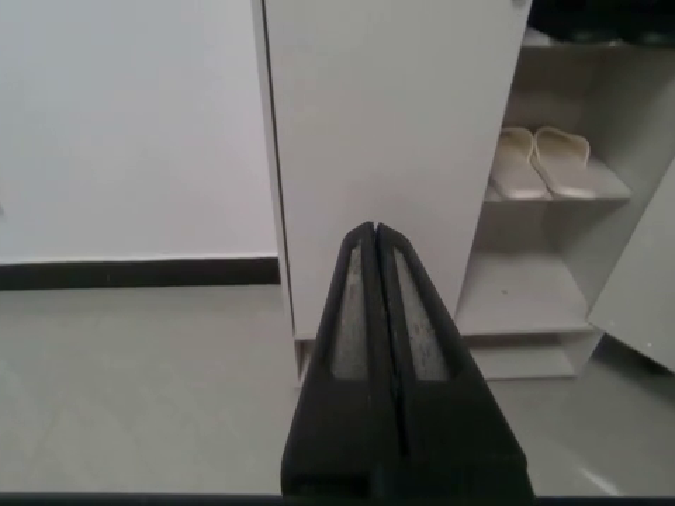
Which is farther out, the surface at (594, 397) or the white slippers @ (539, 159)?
surface at (594, 397)
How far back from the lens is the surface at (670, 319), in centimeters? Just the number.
59.4
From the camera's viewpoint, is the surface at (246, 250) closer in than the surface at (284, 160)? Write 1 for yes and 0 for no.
0
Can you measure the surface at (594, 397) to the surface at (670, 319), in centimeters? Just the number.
21.8
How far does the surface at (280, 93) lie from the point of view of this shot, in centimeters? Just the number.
42.3
